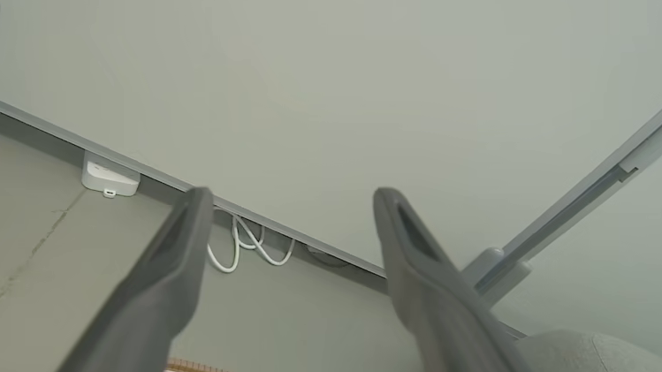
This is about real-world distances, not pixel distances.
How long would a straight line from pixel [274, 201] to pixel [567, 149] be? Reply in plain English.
Around 50.3 cm.

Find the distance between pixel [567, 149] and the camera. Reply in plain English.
73.1 cm, roughly.

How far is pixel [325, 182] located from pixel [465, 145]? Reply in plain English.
Somewhere around 23.9 cm.

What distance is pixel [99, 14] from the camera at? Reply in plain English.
The camera is 56.7 cm from pixel [99, 14].

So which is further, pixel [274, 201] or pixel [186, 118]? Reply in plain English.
Pixel [274, 201] is farther.

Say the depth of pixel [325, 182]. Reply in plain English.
It's 75.0 cm away.

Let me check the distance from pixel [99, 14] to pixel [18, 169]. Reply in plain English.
~29.5 cm

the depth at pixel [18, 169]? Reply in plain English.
66.0 cm, roughly.

